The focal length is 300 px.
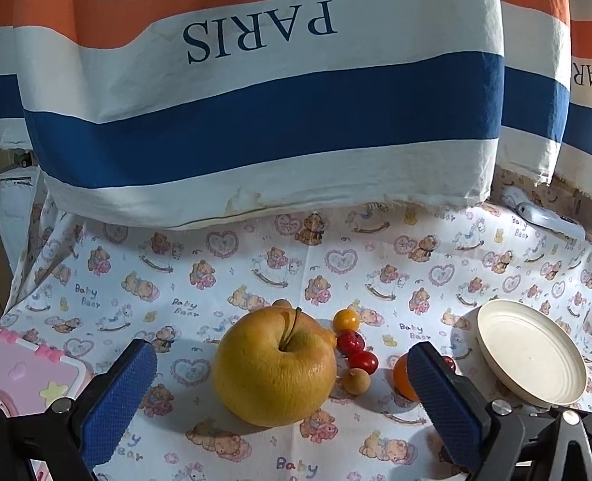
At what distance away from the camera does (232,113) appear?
0.217 metres

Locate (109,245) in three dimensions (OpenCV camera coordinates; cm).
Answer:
(-22.1, 0.4, 30.4)

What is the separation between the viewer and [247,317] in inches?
8.11

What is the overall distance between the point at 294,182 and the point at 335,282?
0.151 meters

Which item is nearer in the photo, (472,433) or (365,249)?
(472,433)

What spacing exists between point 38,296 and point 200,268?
234mm

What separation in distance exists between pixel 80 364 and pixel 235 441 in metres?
0.161

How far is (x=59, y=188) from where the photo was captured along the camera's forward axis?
0.650 ft

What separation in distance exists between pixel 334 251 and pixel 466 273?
18.1cm

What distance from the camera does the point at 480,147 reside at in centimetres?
17.3

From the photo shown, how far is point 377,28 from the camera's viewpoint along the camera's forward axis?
18.4 centimetres

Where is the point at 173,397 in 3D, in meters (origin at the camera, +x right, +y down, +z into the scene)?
(-0.100, 0.129, 0.205)

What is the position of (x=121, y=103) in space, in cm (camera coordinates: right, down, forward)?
(-14.4, -11.8, 19.9)

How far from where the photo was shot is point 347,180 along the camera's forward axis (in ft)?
0.755

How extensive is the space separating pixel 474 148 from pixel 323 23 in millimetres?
148

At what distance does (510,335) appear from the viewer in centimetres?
30.9

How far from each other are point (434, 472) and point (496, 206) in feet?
1.048

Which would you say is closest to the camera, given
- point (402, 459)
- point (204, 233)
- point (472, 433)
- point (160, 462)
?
point (472, 433)

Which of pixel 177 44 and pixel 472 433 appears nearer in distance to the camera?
pixel 472 433

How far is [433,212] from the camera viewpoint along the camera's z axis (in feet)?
0.990

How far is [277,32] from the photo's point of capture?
19.6cm

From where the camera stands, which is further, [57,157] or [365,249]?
[365,249]

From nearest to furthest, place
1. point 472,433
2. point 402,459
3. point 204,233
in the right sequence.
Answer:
1. point 472,433
2. point 402,459
3. point 204,233
